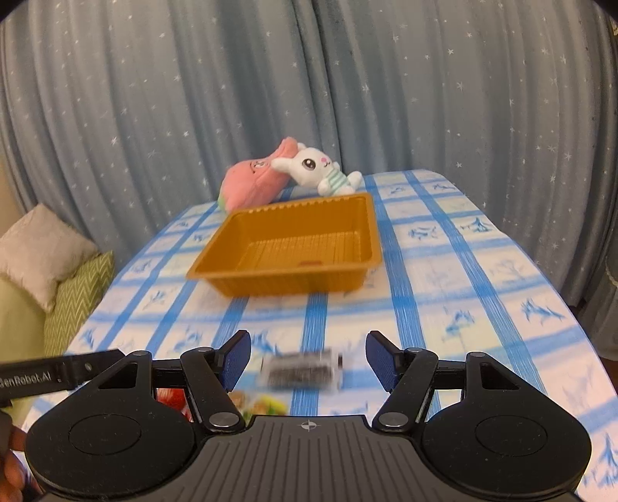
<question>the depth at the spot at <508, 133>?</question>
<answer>I'd say 74.0 centimeters.</answer>
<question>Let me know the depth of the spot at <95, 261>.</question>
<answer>Estimated at 92.3 centimeters.</answer>
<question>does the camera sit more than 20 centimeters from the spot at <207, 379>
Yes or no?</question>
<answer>no</answer>
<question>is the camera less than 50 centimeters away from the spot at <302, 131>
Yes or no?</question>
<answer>no</answer>
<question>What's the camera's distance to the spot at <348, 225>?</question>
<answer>Roughly 51.2 centimeters.</answer>
